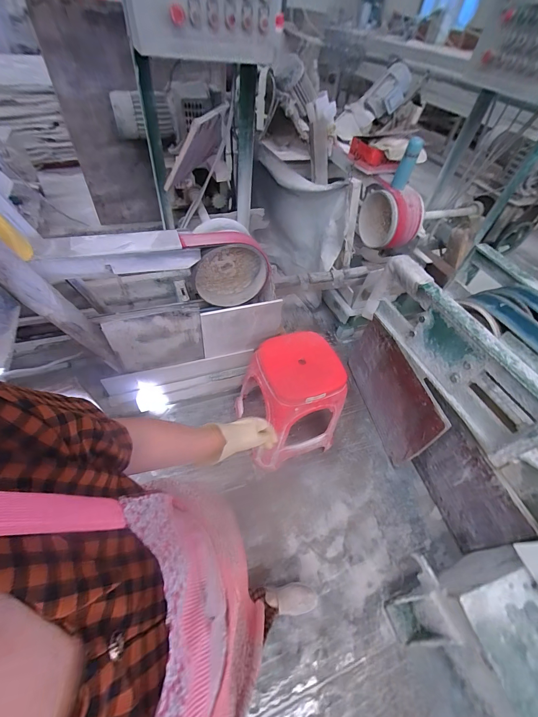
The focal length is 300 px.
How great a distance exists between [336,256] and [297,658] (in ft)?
5.872

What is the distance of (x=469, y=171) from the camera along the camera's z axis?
1631 mm

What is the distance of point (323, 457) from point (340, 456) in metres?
0.082

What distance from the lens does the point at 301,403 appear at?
3.281 ft

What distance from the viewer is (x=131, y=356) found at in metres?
1.082

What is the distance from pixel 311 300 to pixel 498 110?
4.410 feet

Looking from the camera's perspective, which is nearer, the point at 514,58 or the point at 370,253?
the point at 514,58

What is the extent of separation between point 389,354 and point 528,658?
3.166ft

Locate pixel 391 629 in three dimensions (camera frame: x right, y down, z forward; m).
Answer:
(0.410, 0.904, 0.984)

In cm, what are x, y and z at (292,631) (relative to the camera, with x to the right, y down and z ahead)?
(7.6, 89.4, 96.4)

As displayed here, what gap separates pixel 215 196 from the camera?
149.3 cm

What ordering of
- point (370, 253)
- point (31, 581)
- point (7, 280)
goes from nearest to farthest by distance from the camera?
point (31, 581)
point (7, 280)
point (370, 253)

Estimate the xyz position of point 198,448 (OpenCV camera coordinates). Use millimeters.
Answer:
(-113, 144, 473)

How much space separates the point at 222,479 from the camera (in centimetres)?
127.0

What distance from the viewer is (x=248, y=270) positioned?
3.849ft

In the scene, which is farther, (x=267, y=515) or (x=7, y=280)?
(x=267, y=515)

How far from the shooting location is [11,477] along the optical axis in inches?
7.11

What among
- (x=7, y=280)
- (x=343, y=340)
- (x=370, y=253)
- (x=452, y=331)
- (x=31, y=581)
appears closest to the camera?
(x=31, y=581)

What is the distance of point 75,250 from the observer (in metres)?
0.824

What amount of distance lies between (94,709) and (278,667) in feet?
3.559

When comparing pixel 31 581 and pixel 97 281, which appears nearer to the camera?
pixel 31 581

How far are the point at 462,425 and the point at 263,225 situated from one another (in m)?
1.400

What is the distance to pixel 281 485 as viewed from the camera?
3.998ft
